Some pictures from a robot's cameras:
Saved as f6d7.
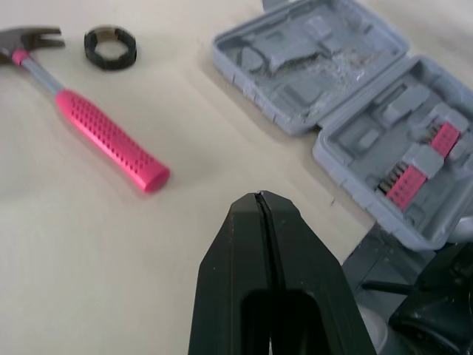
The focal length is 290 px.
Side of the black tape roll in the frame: left.
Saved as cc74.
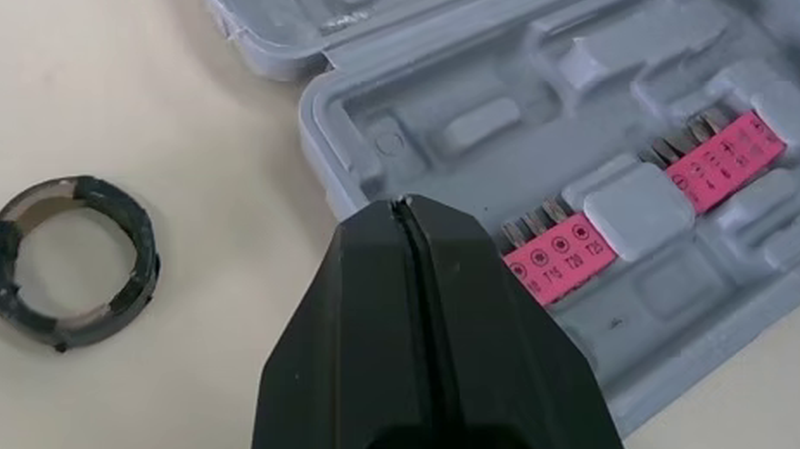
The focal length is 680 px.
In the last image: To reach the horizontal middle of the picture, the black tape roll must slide right.
